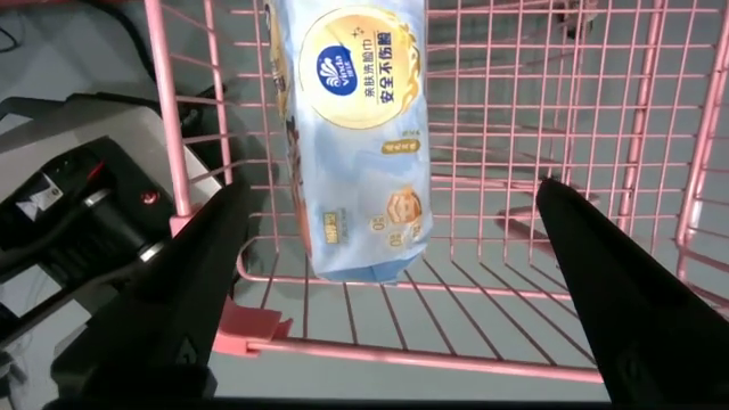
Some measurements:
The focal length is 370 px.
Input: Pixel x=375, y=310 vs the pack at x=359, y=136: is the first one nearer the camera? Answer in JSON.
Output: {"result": false}
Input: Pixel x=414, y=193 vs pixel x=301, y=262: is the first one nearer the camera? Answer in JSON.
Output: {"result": true}
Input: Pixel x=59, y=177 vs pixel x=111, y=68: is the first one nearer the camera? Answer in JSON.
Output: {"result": true}
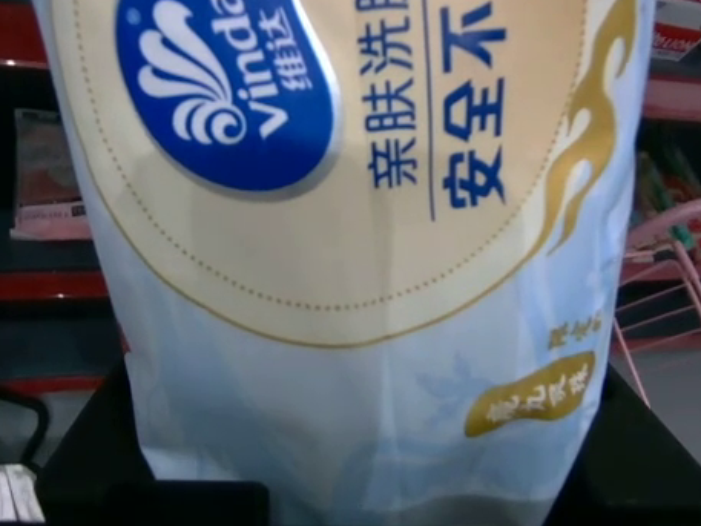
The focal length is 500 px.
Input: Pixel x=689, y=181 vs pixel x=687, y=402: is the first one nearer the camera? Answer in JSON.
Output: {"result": true}
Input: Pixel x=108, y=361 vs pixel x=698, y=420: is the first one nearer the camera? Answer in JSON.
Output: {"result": true}
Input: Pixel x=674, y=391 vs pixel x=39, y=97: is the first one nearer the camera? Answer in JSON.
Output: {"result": false}
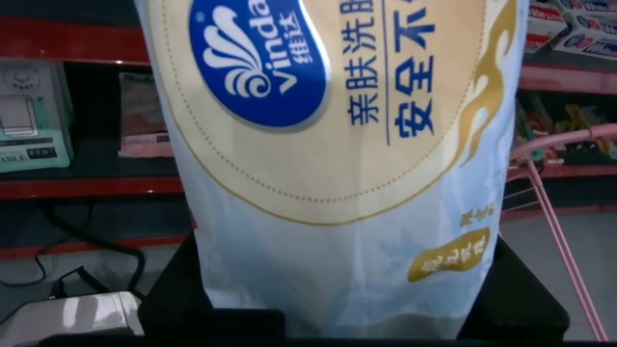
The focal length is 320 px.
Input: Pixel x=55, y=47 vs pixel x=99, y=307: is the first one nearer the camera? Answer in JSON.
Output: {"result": true}
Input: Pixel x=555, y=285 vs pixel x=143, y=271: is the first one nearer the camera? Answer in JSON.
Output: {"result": false}
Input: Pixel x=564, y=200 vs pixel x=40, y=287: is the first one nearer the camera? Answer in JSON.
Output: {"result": false}
